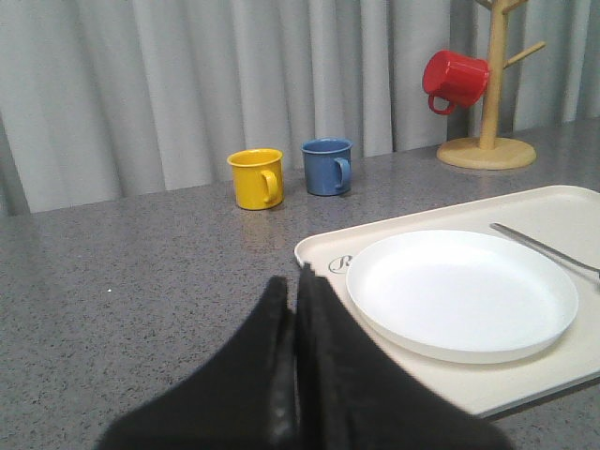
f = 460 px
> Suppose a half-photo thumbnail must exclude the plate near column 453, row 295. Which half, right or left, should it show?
left
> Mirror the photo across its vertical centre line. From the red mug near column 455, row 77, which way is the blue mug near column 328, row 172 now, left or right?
right
